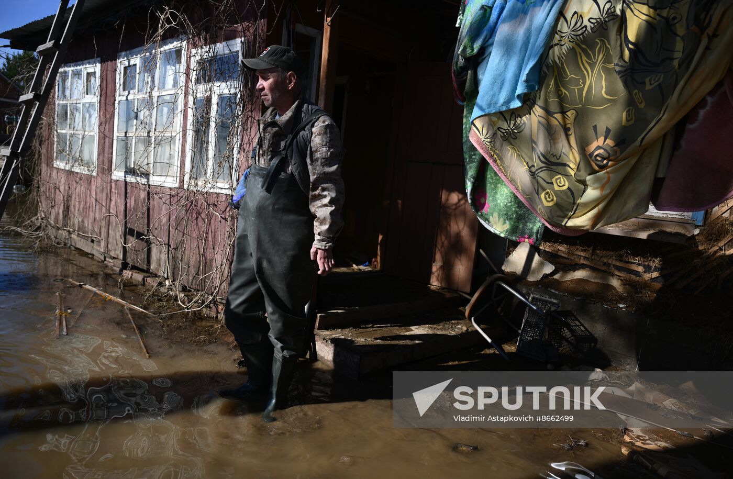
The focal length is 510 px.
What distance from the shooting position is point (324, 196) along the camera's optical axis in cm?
302

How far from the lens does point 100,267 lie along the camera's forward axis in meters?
7.11

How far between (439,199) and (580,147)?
12.9 ft

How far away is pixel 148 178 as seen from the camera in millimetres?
6402

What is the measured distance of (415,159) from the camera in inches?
242

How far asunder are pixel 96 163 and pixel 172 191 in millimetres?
2577

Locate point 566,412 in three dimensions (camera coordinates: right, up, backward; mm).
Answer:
(1521, -1316, -3859)

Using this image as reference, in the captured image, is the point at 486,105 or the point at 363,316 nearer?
the point at 486,105

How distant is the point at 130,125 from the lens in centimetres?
687

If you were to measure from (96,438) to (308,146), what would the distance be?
204cm

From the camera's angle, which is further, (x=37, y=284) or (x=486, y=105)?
(x=37, y=284)

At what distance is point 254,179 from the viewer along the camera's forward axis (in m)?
3.23

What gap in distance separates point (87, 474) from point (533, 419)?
284 centimetres

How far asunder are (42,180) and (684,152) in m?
10.7

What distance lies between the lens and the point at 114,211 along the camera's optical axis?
7.20 m

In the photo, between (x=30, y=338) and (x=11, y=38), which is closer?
(x=30, y=338)

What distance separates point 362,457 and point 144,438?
123 centimetres

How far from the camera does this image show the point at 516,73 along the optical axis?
2.12 meters

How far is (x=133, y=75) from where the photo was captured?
269 inches

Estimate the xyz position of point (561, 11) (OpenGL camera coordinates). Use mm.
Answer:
(780, 913, -2027)

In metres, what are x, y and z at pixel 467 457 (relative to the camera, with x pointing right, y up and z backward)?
(0.61, -1.30, -3.03)

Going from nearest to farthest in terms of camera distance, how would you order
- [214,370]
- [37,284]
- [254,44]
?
[214,370] < [254,44] < [37,284]

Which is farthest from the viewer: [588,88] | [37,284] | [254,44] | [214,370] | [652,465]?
[37,284]
